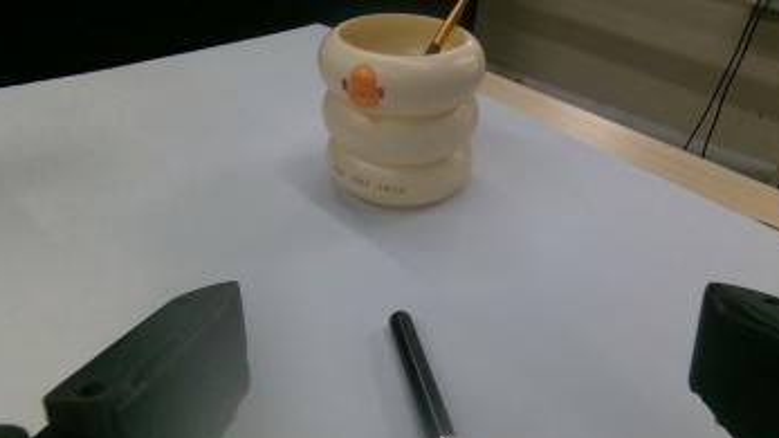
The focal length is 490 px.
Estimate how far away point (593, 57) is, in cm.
140.4
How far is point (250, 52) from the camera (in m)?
0.53
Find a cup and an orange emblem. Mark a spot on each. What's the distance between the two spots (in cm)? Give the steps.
Cup: pixel (400, 108), depth ≈ 27.2 cm
Orange emblem: pixel (364, 95), depth ≈ 26.7 cm
Difference in the image plane ≈ 2.0 cm
Depth difference = 27.2 - 26.7 = 0.5 cm
Total distance = √(difference in the image plane² + depth difference²) = √(2.0² + 0.5²) = 2.1 cm
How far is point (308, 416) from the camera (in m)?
0.21
